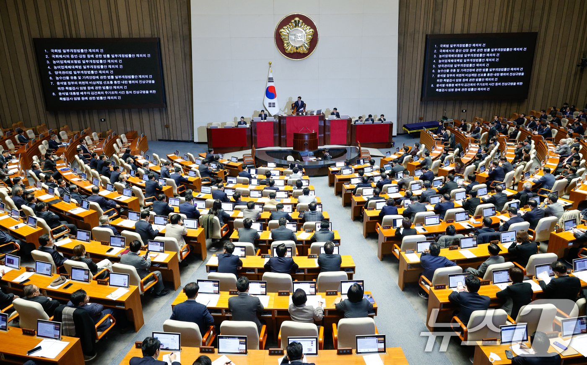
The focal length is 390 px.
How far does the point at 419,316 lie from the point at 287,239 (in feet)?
8.66

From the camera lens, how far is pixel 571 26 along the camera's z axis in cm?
1978

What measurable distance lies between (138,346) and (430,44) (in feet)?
60.7

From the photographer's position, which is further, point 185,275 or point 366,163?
point 366,163

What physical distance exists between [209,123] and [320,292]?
1466 cm

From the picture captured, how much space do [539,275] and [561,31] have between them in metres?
19.2

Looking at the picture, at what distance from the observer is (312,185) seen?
531 inches

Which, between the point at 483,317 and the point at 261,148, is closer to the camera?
the point at 483,317

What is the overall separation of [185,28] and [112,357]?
16282 mm

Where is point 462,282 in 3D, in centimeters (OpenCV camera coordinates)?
(246, 145, 573)

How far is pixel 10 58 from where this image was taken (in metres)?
17.7

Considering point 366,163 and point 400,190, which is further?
point 366,163

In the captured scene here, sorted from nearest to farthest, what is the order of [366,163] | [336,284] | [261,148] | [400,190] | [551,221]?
[336,284] < [551,221] < [400,190] < [366,163] < [261,148]

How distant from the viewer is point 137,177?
12414 mm

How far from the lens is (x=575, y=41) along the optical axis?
19984 mm

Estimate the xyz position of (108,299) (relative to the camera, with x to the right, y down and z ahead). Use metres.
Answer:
(-2.65, 1.68, 5.66)

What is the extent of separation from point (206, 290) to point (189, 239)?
2.56 meters

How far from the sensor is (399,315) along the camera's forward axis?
21.1 feet

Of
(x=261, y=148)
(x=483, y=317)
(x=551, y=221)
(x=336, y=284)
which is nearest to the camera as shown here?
(x=483, y=317)

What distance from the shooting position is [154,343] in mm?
4098

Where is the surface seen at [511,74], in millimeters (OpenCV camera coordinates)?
(10786, -5346, 19531)

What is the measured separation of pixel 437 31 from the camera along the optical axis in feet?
63.4

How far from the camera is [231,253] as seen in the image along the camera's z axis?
652cm
